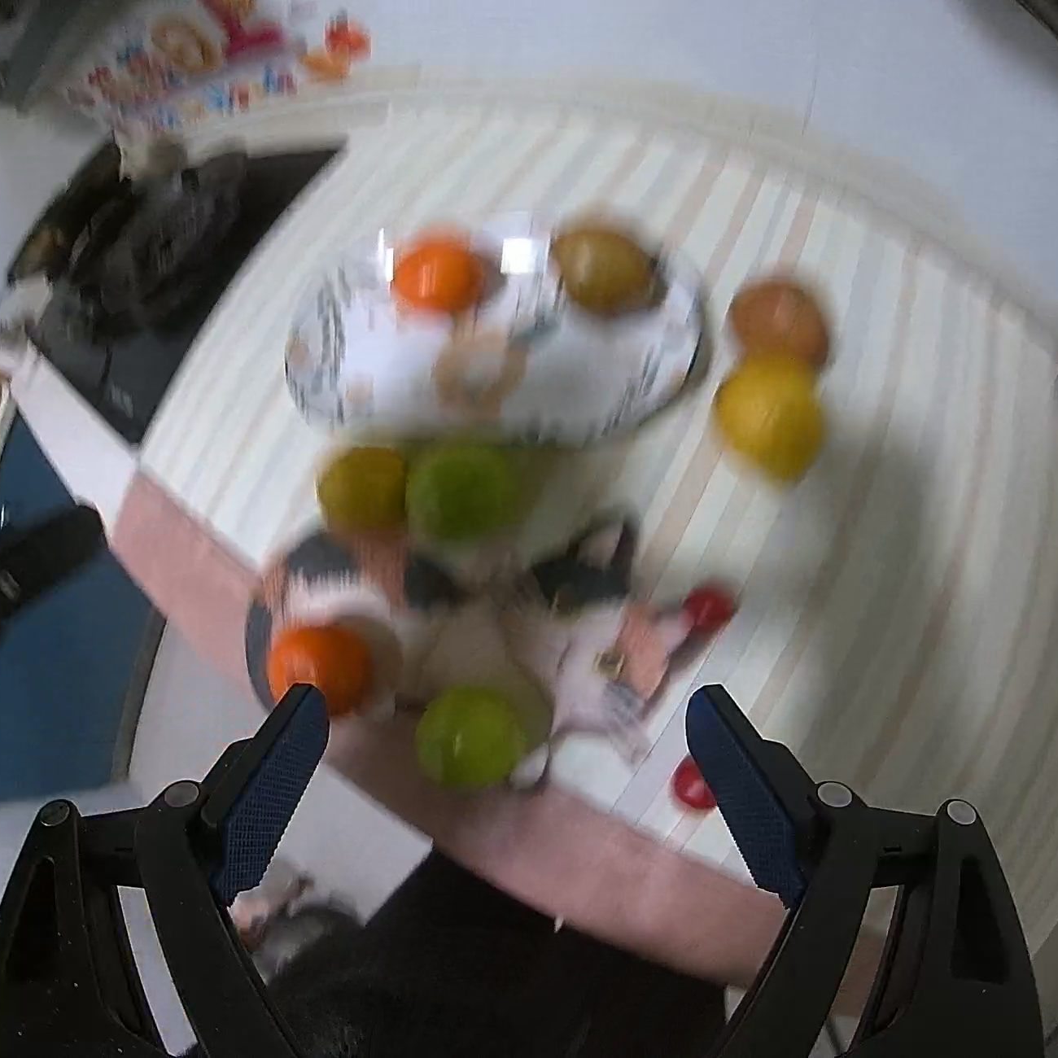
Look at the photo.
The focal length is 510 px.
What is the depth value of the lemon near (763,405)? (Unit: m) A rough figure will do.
0.21

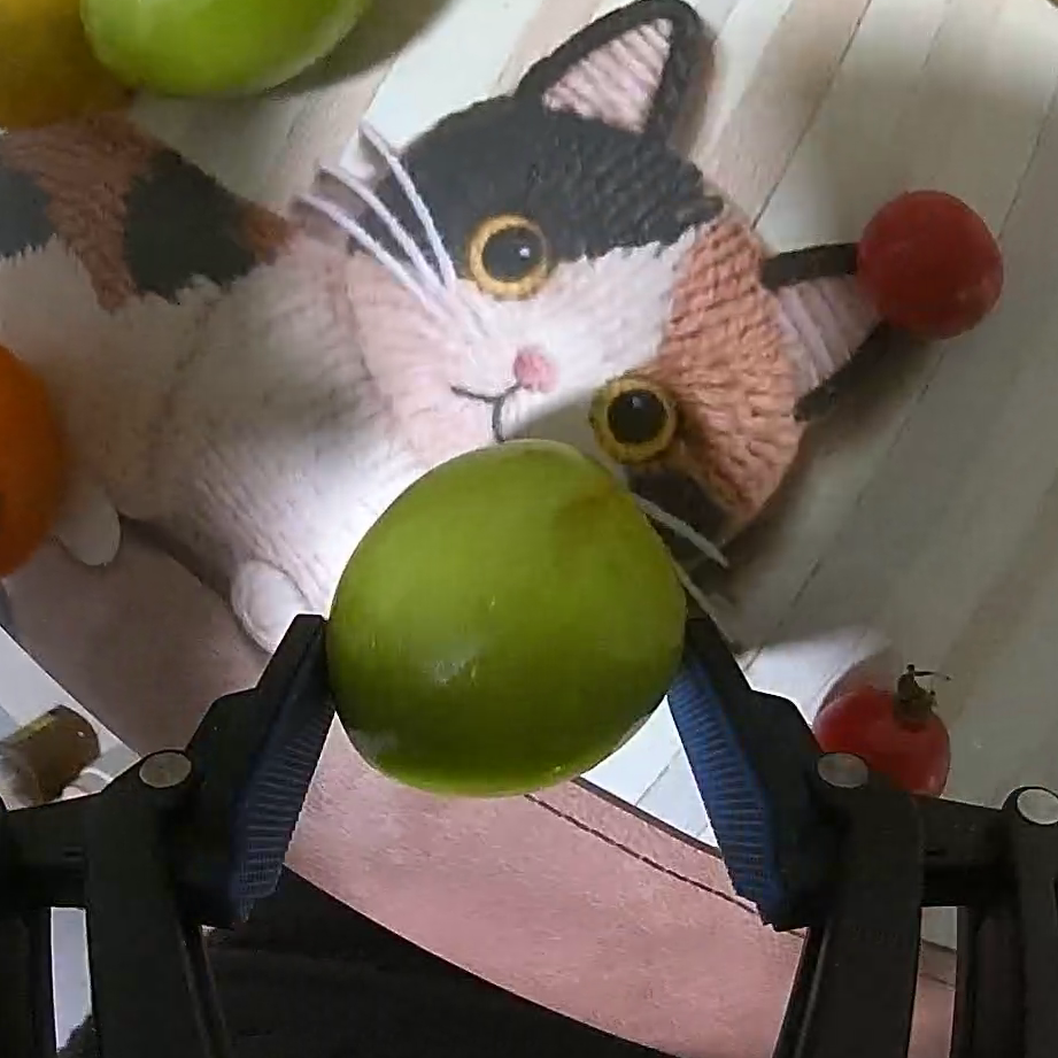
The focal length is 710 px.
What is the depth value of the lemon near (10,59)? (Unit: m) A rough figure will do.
0.11

